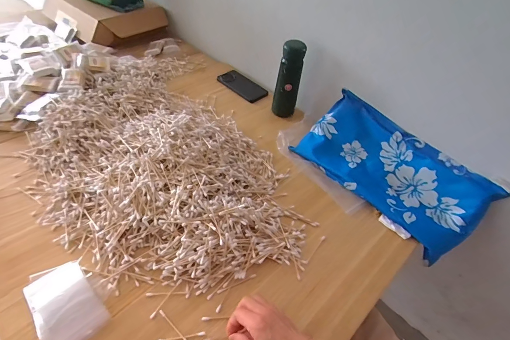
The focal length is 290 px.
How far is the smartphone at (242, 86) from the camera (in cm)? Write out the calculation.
Opposite edges: (224, 73), (262, 98)
Actual size across the line of sight ≈ 12.6 cm
Size in pixels = √((262 − 224)² + (98 − 73)²) = 45 px
Depth = focal length × actual size / size in pixels = 290 × 12.6 / 45 = 81.2 cm
